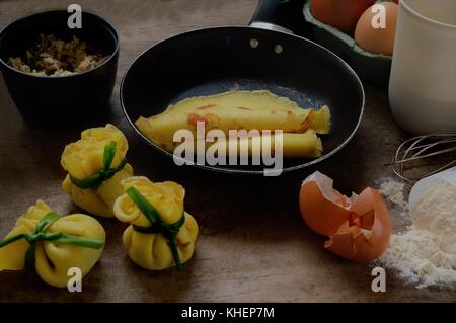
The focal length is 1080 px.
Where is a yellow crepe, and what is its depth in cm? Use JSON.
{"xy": [239, 118], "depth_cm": 92.4}
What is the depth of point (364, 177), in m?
0.909
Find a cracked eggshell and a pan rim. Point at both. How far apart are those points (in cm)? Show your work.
Cracked eggshell: pixel (346, 219), depth ≈ 83.6 cm
Pan rim: pixel (232, 169), depth ≈ 89.3 cm
Difference across the image ≈ 9.5 cm
Depth difference = 89.3 − 83.6 = 5.7 cm
Total distance = √(difference across the image² + depth difference²) = √(9.5² + 5.7²) = 11.1 cm
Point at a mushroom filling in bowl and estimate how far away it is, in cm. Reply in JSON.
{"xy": [58, 57], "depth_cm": 97.4}
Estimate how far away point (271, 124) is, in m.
0.925
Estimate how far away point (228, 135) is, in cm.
92.2
